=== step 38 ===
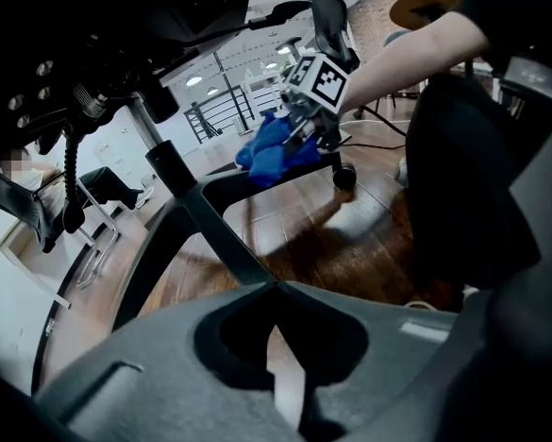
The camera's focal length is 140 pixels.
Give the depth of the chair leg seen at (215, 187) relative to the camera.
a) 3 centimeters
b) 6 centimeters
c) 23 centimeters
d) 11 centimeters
c) 23 centimeters

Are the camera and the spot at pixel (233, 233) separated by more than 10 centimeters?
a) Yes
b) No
a) Yes

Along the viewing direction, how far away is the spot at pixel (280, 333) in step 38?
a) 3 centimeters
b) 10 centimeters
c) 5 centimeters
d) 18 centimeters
d) 18 centimeters

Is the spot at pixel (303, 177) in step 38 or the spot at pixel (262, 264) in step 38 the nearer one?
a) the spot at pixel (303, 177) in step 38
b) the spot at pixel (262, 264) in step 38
b) the spot at pixel (262, 264) in step 38

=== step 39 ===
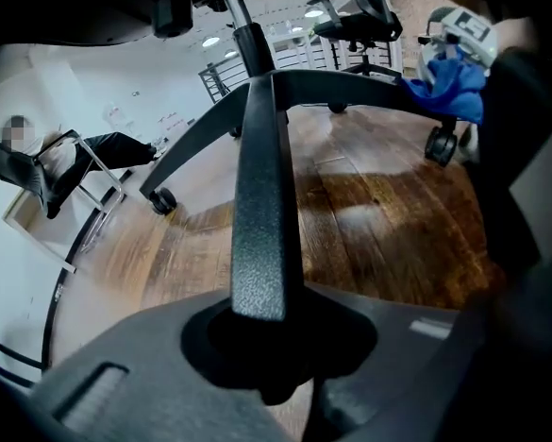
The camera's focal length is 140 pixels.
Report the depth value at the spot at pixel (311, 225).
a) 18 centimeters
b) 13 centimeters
a) 18 centimeters

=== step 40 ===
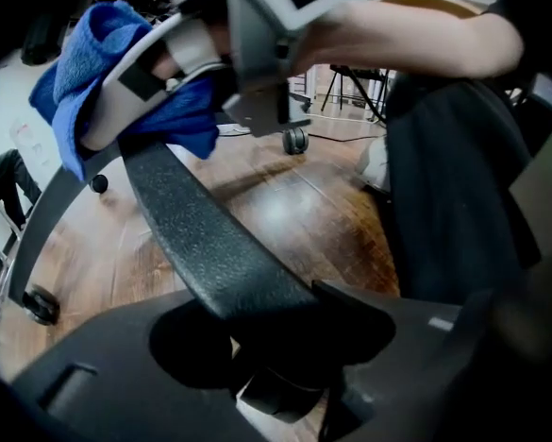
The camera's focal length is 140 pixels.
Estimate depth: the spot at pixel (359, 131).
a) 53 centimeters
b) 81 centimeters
a) 53 centimeters

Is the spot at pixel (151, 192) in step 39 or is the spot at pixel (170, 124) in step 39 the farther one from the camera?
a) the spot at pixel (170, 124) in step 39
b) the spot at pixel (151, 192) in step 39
a) the spot at pixel (170, 124) in step 39

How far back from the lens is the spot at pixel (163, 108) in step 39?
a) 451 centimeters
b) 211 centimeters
b) 211 centimeters

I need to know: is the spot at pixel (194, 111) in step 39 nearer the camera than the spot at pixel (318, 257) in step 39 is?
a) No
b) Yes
a) No

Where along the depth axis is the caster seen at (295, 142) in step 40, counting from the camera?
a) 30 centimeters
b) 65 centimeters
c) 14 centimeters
a) 30 centimeters

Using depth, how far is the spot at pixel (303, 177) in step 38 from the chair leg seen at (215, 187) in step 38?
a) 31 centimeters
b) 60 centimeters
a) 31 centimeters

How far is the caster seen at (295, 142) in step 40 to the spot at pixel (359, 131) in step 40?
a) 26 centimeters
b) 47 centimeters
b) 47 centimeters

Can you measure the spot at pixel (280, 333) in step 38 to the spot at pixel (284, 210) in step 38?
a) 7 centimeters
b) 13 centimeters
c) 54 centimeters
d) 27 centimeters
d) 27 centimeters

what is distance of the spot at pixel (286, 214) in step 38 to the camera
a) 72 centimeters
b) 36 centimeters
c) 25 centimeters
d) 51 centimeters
b) 36 centimeters

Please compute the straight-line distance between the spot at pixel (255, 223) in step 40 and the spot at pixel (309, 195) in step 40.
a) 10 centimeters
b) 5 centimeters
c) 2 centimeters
a) 10 centimeters

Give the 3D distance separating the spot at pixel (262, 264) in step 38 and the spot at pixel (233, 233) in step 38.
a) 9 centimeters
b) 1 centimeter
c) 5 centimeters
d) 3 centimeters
c) 5 centimeters

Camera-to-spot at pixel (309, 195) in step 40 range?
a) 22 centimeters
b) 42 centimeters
a) 22 centimeters

